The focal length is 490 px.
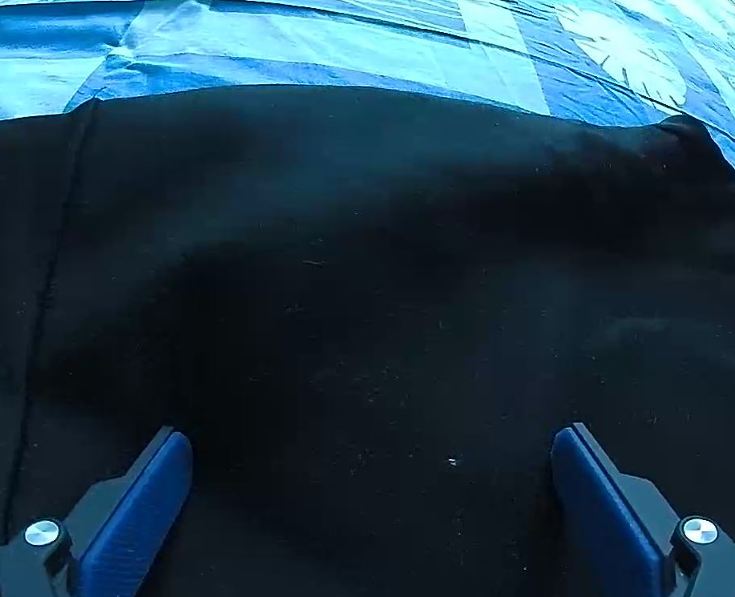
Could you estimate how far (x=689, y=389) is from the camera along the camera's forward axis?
0.472 ft

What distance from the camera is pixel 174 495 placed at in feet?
0.305

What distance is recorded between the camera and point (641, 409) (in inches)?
5.30

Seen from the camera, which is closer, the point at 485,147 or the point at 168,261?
the point at 168,261

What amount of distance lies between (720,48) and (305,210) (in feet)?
1.898

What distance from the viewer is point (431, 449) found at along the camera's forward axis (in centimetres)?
11.4

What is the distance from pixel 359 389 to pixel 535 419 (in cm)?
4.8

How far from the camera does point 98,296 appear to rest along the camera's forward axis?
112mm

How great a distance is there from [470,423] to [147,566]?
82mm

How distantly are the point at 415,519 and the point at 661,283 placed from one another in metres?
0.134

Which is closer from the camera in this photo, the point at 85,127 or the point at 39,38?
the point at 85,127

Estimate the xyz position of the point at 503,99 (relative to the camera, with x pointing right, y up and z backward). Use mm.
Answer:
(67, 98, -223)

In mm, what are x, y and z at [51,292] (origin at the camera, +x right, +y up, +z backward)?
(-83, 2, -111)

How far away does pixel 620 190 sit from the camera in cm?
17.9

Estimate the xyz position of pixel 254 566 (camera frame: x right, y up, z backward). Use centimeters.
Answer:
(-2.5, -5.8, -9.5)

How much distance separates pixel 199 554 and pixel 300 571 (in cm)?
2.3

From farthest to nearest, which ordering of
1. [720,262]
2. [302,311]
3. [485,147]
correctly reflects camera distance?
[720,262] → [485,147] → [302,311]

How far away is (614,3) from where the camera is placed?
370 mm

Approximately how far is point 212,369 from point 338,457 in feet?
0.118

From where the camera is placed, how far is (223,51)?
20.3 cm

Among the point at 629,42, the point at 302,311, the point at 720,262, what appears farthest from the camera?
the point at 629,42

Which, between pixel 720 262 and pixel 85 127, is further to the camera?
pixel 720 262

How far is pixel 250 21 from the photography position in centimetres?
21.9
